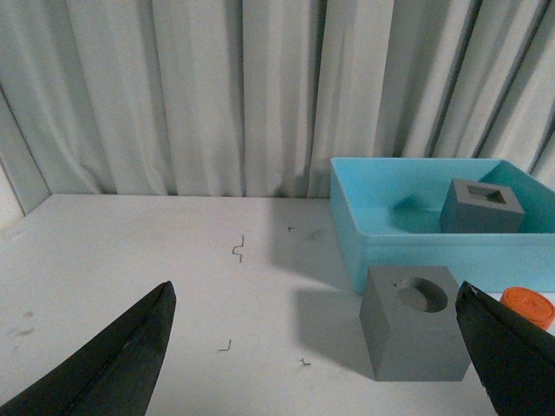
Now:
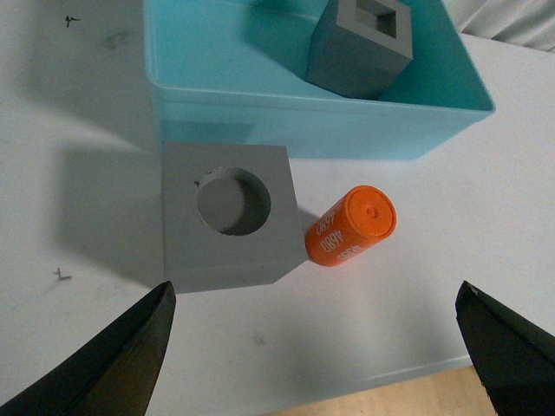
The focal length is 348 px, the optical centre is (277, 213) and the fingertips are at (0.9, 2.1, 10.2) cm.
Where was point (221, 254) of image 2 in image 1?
[423, 321]
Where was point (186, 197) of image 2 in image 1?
[390, 291]
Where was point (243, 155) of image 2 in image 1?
[419, 271]
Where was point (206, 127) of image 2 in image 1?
[388, 264]
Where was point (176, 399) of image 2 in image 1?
out of view
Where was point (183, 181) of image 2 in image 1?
[386, 283]
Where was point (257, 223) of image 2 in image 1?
[441, 308]
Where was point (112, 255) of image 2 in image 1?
[334, 351]
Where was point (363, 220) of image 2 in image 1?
[524, 308]
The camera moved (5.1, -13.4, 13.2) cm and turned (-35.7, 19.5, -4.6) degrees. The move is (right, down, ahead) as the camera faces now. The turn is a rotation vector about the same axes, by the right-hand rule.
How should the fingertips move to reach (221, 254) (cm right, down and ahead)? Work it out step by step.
Same point in image 1: (423, 321)
Lens distortion: small
Without the rotation = (423, 321) rotated by (35.7, -19.5, 4.6) degrees = (294, 101)
Shift in y = 101 − 254 = -153 px
Pixels from centre = 101 − 213 = -112 px
Depth = (focal length × move down − pixels from centre × move ahead) ÷ shift = (348 × (-13.4) − (-112) × 13.2) ÷ (-153) = (-4663.2 − (-1478.4)) ÷ (-153) = -3184.8 ÷ (-153) = 20.8 cm
Right of the camera = (x − centre x) × depth ÷ focal length = (221 − 277) × 20.8 ÷ 348 = -3.3 cm
Down from the camera = (y − centre y) × depth ÷ focal length = (254 − 213) × 20.8 ÷ 348 = 2.5 cm
Offset = (right, down, depth) − fingertips = (-3.3, 2.5, 20.8) − (0.9, 2.1, 10.2) = (-4.2, 0.4, 10.6) cm
Would closing now pinch that exact spot? no
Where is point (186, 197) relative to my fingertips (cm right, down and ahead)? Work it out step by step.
Same point in image 1: (390, 291)
Lens distortion: small
Without the rotation = (390, 291) rotated by (35.7, -19.5, 4.6) degrees = (269, 69)
Shift in y = 69 − 197 = -128 px
Pixels from centre = 69 − 213 = -144 px
Depth = (focal length × move down − pixels from centre × move ahead) ÷ shift = (348 × (-13.4) − (-144) × 13.2) ÷ (-128) = (-4663.2 − (-1900.8)) ÷ (-128) = -2762.4 ÷ (-128) = 21.6 cm
Right of the camera = (x − centre x) × depth ÷ focal length = (186 − 277) × 21.6 ÷ 348 = -5.6 cm
Down from the camera = (y − centre y) × depth ÷ focal length = (197 − 213) × 21.6 ÷ 348 = -1.0 cm
Offset = (right, down, depth) − fingertips = (-5.6, -1.0, 21.6) − (0.9, 2.1, 10.2) = (-6.5, -3.1, 11.4) cm
Would closing now pinch that exact spot? no
